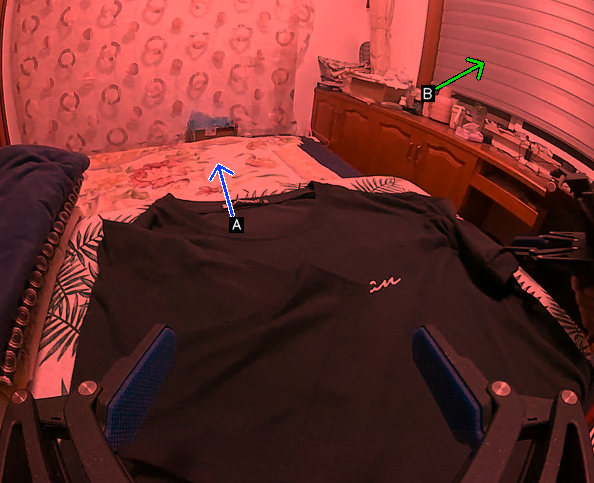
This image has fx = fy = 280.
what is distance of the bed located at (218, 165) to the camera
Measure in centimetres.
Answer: 117 centimeters
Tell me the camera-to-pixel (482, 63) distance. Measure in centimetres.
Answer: 129 centimeters
